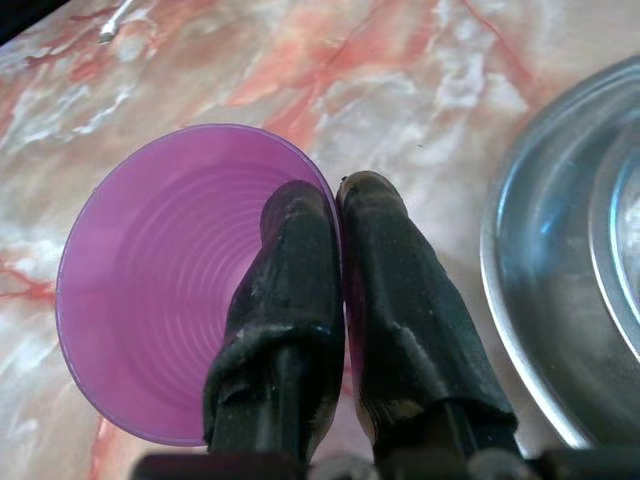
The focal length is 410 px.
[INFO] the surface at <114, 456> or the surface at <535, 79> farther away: the surface at <535, 79>
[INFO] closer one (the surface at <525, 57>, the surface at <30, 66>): the surface at <525, 57>
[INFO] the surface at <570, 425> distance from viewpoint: 11.6 cm
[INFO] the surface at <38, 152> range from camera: 34.9 cm
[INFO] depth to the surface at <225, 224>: 14.1 cm
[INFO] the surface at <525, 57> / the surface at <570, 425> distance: 20.6 cm
